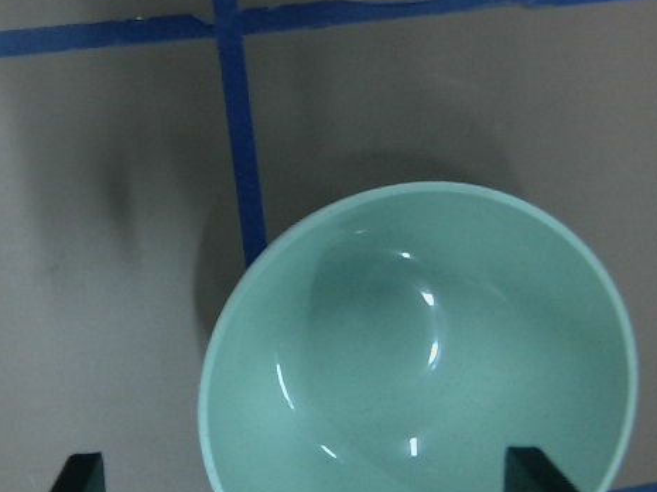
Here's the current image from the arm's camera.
Looking down the gripper's axis, the fingertips are behind the green bowl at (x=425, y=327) by 9.8 centimetres.
For a straight-on approach to the green bowl, shift the end effector 5.6 centimetres right and 0.9 centimetres up.
